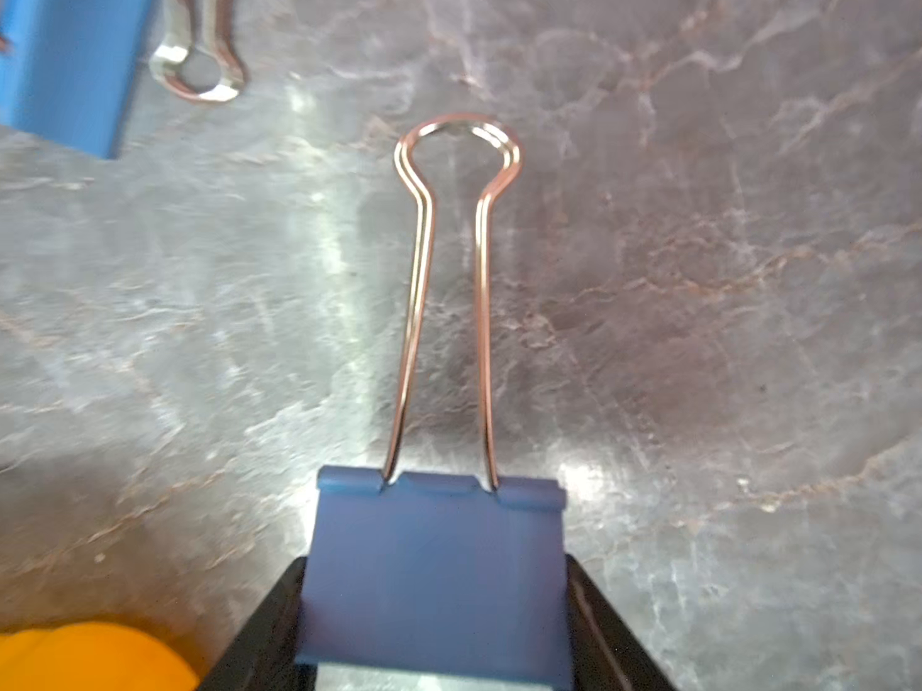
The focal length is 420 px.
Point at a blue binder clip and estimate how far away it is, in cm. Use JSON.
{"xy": [455, 600], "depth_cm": 7.9}
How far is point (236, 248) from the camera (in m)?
0.124
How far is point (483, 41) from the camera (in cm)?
11.0
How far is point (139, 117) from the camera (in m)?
0.120
